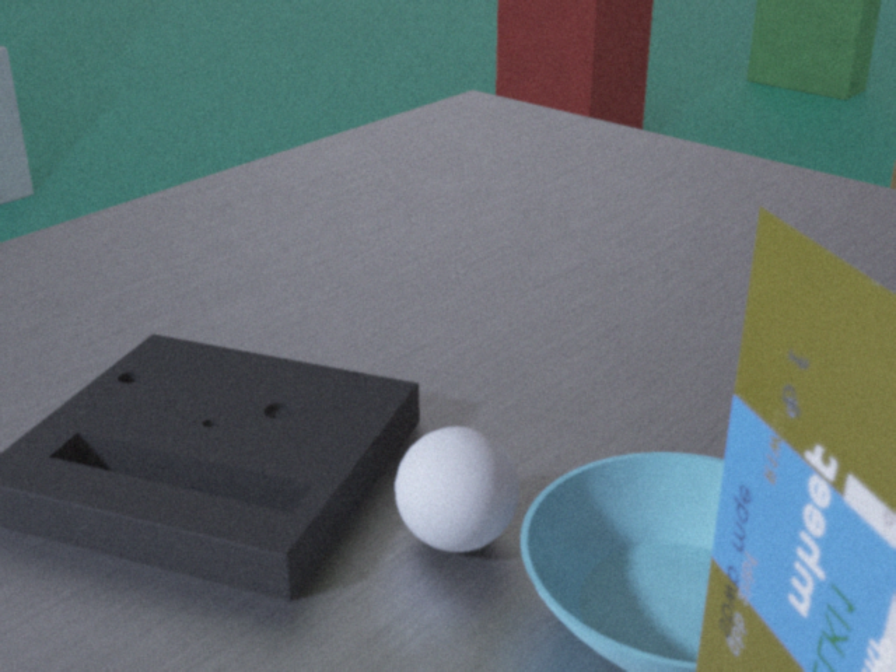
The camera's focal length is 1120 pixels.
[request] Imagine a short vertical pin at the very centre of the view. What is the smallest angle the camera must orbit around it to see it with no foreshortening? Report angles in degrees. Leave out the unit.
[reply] 28
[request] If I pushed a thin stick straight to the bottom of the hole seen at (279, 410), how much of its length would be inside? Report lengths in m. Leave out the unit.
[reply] 0.003
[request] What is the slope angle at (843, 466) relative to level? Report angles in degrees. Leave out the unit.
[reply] 90
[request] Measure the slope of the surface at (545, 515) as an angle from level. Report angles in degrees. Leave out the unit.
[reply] 61
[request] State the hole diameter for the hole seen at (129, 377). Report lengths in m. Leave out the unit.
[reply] 0.010
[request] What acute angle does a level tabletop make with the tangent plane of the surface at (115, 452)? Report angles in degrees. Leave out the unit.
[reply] 90
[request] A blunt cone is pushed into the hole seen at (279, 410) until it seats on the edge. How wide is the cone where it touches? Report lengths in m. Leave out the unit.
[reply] 0.012
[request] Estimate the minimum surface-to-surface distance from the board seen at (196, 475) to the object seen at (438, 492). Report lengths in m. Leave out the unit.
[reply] 0.019
